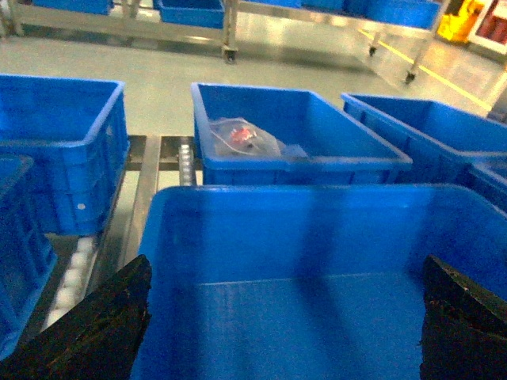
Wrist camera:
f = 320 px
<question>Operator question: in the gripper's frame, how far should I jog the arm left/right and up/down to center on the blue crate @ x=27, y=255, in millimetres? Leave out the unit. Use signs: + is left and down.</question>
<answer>+300, +197</answer>
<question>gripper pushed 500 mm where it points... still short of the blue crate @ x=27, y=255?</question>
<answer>No</answer>
